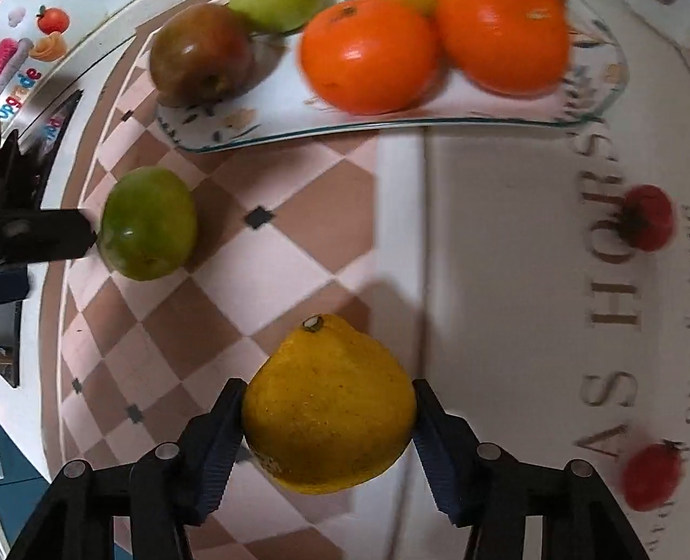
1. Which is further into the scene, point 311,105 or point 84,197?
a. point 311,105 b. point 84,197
b.
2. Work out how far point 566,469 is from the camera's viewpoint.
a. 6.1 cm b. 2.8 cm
a.
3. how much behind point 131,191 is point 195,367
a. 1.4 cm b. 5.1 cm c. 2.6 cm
c.
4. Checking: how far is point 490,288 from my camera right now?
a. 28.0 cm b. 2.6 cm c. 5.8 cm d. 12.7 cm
d.
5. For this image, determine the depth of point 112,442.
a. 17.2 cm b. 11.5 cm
a.
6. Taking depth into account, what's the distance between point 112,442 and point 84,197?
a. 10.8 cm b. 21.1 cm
b.
